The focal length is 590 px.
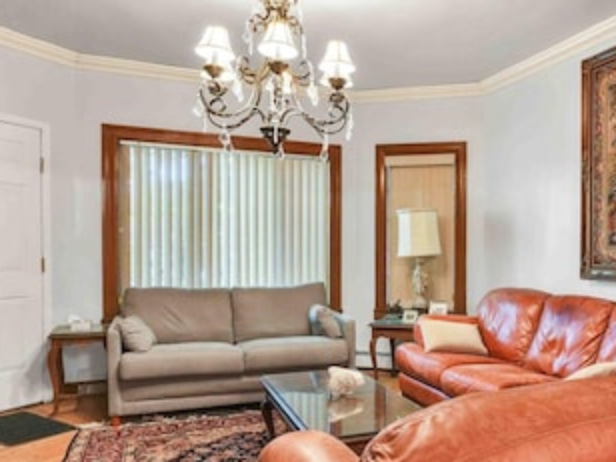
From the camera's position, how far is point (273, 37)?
2.88 meters

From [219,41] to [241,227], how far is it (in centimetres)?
287

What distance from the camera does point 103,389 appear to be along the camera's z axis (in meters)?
5.27

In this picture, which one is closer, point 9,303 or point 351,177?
point 9,303

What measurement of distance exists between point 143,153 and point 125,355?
6.27ft

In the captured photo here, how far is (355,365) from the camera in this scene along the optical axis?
17.5 feet

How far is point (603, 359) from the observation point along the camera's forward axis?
10.3 ft

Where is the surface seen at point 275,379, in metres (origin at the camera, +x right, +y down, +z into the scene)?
(-0.17, 0.91, 3.73)

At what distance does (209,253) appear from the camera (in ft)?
18.6

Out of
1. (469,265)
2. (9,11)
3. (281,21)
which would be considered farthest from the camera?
(469,265)

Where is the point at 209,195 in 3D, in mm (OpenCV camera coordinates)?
(-838, -324, 5685)

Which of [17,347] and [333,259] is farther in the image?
[333,259]

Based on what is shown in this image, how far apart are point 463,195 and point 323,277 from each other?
1596 millimetres

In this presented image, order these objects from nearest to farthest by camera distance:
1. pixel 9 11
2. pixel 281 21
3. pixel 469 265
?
1. pixel 281 21
2. pixel 9 11
3. pixel 469 265

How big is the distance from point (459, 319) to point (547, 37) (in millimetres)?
2208

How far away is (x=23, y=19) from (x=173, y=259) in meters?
2.12

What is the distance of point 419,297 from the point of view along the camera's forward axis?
5.58 metres

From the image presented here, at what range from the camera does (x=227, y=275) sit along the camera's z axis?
5724mm

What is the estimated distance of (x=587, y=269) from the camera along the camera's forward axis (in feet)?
12.8

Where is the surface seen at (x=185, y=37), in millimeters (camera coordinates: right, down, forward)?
(-855, -1430, 4674)

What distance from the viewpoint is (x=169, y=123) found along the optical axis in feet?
18.3

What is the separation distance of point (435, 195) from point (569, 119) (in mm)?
1696
